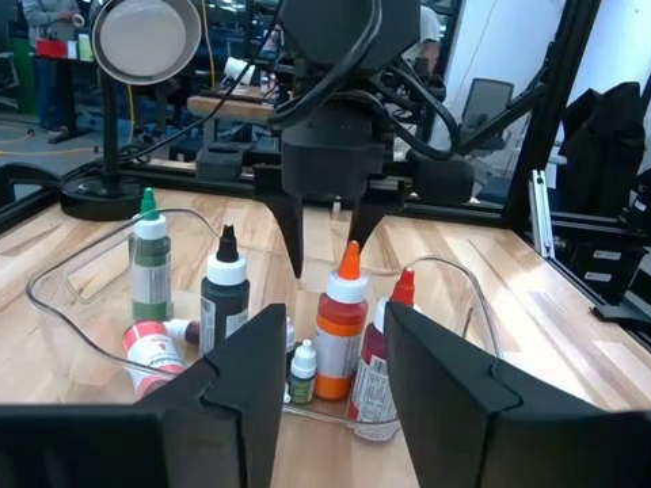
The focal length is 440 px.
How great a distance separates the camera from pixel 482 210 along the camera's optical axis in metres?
0.836

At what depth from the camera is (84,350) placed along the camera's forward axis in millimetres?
342

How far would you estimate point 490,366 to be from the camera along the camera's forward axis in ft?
0.239

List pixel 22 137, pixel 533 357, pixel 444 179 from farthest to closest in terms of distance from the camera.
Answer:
1. pixel 22 137
2. pixel 533 357
3. pixel 444 179

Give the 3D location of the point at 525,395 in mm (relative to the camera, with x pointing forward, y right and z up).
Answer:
(64, 29, -22)

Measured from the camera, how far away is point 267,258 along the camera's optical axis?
55.2 cm

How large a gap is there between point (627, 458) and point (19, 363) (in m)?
0.385

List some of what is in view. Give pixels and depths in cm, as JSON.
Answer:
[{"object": "green-capped bottle", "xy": [148, 258], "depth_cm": 35.8}, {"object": "pink-labelled bottle", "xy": [153, 355], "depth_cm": 29.2}]

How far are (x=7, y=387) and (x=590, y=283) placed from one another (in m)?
0.922

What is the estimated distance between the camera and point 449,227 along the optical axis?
771 millimetres

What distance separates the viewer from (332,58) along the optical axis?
0.209m

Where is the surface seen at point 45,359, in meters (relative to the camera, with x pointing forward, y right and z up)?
(0.323, -0.216, -0.090)

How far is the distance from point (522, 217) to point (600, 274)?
0.204 metres

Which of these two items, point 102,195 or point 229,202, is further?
point 229,202

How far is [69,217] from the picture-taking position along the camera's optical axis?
574 mm

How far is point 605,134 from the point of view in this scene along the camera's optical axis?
2.110 meters

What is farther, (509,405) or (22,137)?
(22,137)

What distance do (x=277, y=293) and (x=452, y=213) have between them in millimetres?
443
